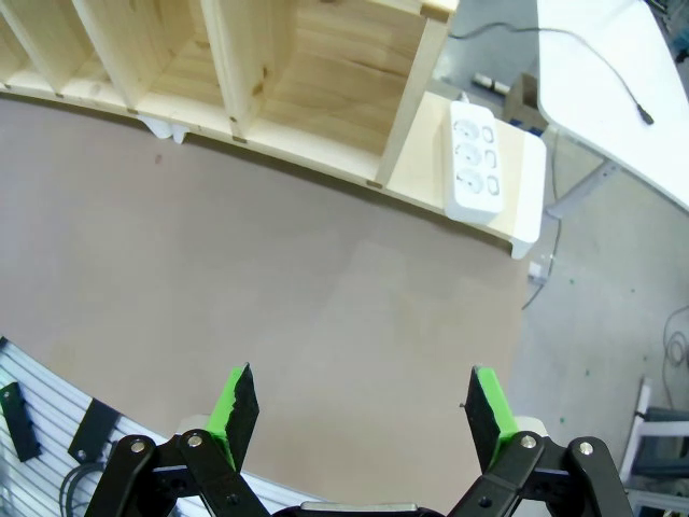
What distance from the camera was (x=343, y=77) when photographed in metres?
0.53

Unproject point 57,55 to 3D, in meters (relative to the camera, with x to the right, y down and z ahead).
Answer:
(-0.466, -0.343, 0.437)

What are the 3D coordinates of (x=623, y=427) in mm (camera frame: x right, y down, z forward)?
(1332, 764, 1412)

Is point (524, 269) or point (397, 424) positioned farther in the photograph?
point (524, 269)

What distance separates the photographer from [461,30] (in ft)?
6.62

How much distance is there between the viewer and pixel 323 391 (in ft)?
1.55

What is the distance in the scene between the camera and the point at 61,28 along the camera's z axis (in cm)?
41.4

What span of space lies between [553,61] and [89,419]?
1210 millimetres

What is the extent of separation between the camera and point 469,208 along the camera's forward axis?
18.48 inches

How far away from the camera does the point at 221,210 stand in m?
0.53

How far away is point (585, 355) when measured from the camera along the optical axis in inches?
58.83

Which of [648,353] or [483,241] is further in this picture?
[648,353]

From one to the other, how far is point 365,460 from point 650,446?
5.713ft

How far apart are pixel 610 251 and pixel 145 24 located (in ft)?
6.85

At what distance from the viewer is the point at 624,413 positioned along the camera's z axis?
4.705 feet

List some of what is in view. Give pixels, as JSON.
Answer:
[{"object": "cable", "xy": [647, 116]}]

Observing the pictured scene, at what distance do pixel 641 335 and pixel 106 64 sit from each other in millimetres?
2254

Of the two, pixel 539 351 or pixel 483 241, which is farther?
pixel 539 351
